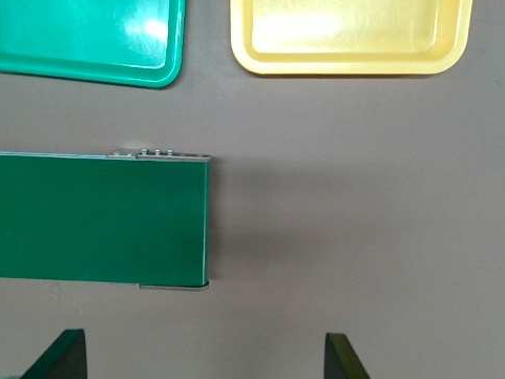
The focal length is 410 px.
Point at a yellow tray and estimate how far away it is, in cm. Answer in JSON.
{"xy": [320, 6], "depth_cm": 46.9}
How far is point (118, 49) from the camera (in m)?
0.485
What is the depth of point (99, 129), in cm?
50.9
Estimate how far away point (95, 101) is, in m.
0.500
